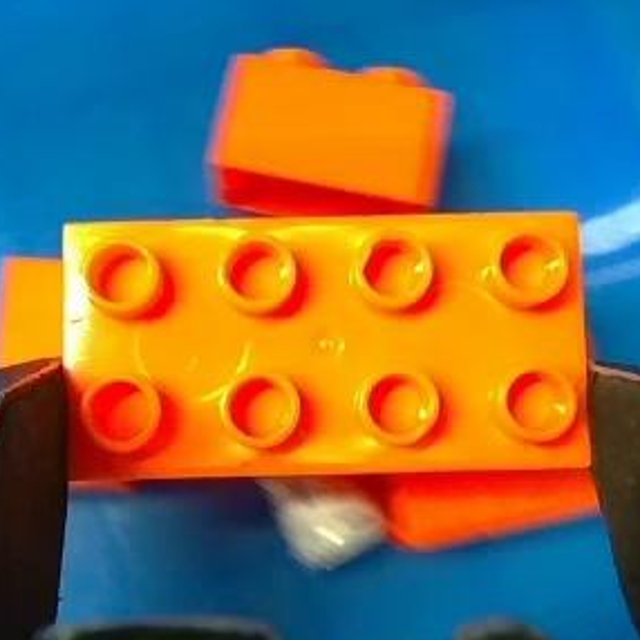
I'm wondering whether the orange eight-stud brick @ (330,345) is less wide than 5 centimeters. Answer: Yep.
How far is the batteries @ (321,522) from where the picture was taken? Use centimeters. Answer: About 11.1 centimeters.
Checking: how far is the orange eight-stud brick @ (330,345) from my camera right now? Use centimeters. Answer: About 10.0 centimeters.
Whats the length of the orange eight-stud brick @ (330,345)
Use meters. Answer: About 0.059 meters.
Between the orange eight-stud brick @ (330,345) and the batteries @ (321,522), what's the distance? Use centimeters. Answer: About 2.5 centimeters.
